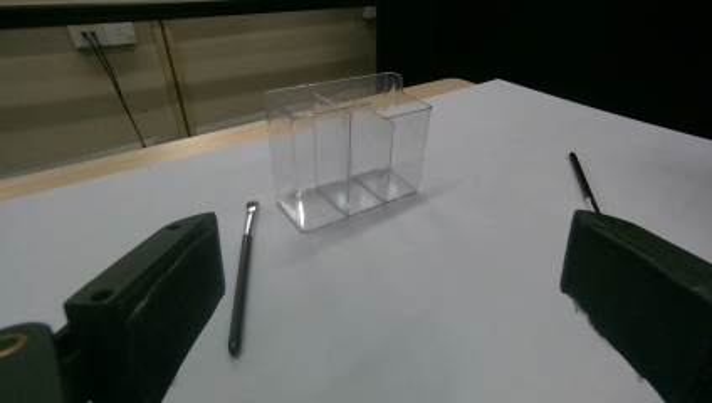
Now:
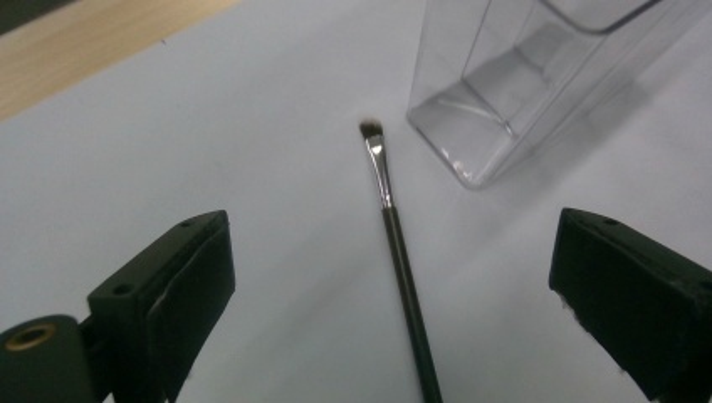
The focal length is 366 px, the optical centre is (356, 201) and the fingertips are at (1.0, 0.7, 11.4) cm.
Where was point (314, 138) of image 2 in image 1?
[217, 208]
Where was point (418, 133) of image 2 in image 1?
[281, 209]
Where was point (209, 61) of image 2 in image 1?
[171, 174]
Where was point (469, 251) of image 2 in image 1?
[291, 260]
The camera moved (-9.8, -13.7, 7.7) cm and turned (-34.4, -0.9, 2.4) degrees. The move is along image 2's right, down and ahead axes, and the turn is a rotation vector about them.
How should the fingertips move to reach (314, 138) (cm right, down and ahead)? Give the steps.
Match in image 1: (217, 208)
Lens distortion: small
Corrected for the turn = (217, 208) rotated by (34.4, 0.9, -2.4) degrees = (193, -31)
Disparity in y = -31 - 138 = -169 px
Pixels from centre = -31 - 201 = -232 px
Depth = (focal length × move down - pixels from centre × move ahead) / disparity = (366 × (-13.7) - (-232) × 7.7) / (-169) = (-5014.2 - (-1786.4)) / (-169) = -3227.8 / (-169) = 19.1 cm
Right of the camera = (x - centre x) × depth / focal length = (314 - 356) × 19.1 / 366 = -2.2 cm
Down from the camera = (y - centre y) × depth / focal length = (138 - 201) × 19.1 / 366 = -3.3 cm
Offset = (right, down, depth) - fingertips = (-2.2, -3.3, 19.1) - (1.0, 0.7, 11.4) = (-3.2, -4.0, 7.7) cm
Between the fingers? no
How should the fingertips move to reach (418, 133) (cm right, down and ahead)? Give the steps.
Match in image 1: (281, 209)
Lens distortion: small
Corrected for the turn = (281, 209) rotated by (34.4, 0.9, -2.4) degrees = (269, -33)
Disparity in y = -33 - 133 = -166 px
Pixels from centre = -33 - 201 = -234 px
Depth = (focal length × move down - pixels from centre × move ahead) / disparity = (366 × (-13.7) - (-234) × 7.7) / (-166) = (-5014.2 - (-1801.8)) / (-166) = -3212.4 / (-166) = 19.4 cm
Right of the camera = (x - centre x) × depth / focal length = (418 - 356) × 19.4 / 366 = 3.3 cm
Down from the camera = (y - centre y) × depth / focal length = (133 - 201) × 19.4 / 366 = -3.6 cm
Offset = (right, down, depth) - fingertips = (3.3, -3.6, 19.4) - (1.0, 0.7, 11.4) = (2.3, -4.3, 8.0) cm
Between the fingers? no
